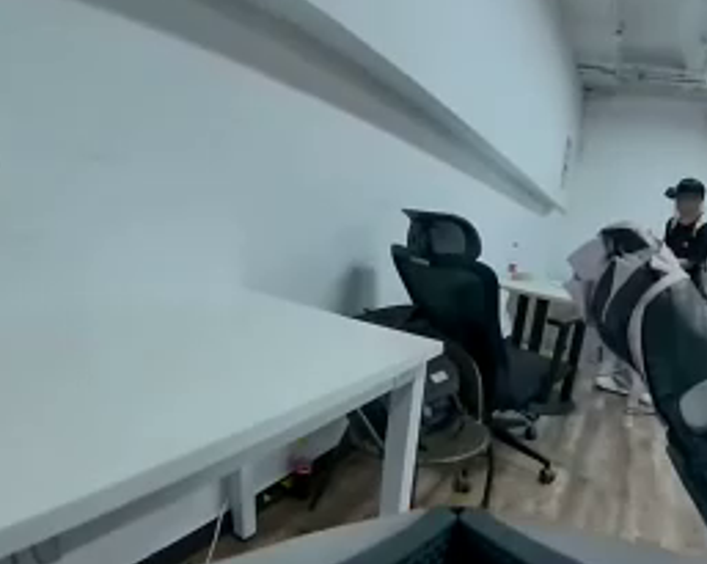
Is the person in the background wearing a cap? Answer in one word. Yes
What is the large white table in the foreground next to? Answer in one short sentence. It is next to a white wall.
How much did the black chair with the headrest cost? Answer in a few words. Can't tell from the photo.
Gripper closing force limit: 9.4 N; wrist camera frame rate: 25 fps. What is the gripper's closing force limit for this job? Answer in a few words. 9.4 N
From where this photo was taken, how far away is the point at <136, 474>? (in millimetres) About 315 mm
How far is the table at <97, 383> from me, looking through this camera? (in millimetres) About 473 mm
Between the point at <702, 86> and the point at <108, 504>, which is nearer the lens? The point at <108, 504>
